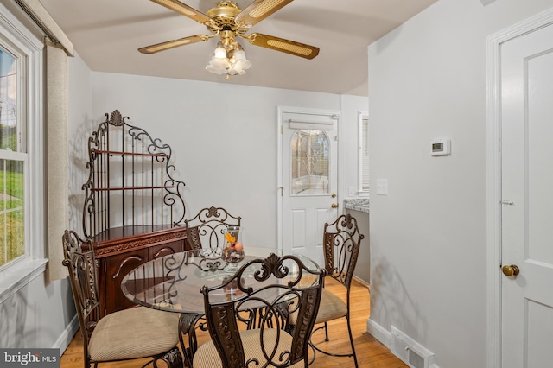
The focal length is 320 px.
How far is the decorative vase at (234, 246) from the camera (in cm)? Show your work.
Endpoints: (233, 224), (232, 262)
True span ≈ 24.8 cm
Span in the image = √((233 - 232)² + (262 - 224)²) = 38 px
Distance = focal length · true span / span in the image = 320 · 24.8 / 38 = 208.8 cm
